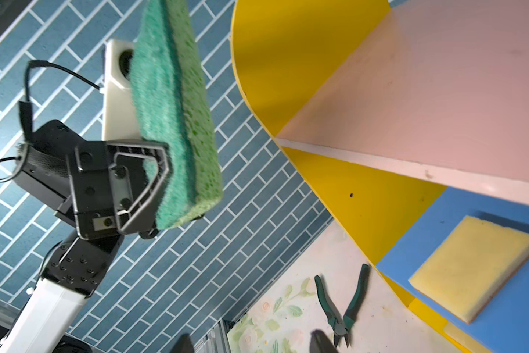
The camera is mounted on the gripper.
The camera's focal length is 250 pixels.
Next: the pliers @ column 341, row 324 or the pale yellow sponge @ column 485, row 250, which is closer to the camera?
The pale yellow sponge
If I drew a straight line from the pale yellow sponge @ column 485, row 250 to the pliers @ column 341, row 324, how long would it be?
About 30.6 centimeters
